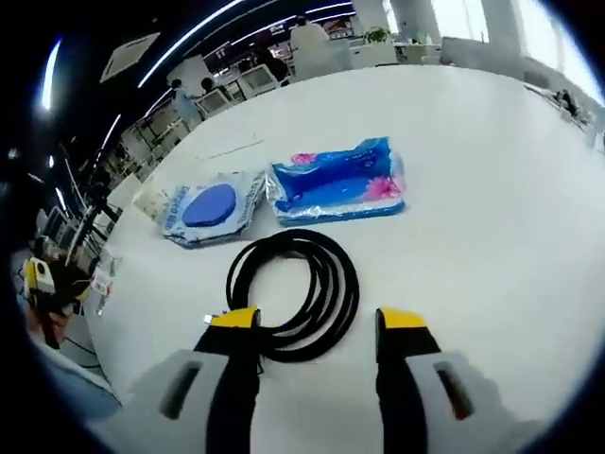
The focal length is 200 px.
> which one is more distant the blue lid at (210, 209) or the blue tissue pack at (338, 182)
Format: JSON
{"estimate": "blue lid"}
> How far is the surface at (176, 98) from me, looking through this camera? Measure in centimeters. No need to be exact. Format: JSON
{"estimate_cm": 242}
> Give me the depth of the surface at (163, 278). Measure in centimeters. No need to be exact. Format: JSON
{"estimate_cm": 21}
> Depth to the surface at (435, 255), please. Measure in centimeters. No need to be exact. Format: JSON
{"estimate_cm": 13}
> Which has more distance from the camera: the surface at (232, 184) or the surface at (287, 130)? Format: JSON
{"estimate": "surface at (287, 130)"}
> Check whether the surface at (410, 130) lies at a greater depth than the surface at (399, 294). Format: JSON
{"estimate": true}
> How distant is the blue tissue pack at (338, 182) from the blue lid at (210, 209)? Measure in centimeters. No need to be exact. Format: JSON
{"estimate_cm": 18}
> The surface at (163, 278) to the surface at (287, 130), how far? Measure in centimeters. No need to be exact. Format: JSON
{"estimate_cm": 34}
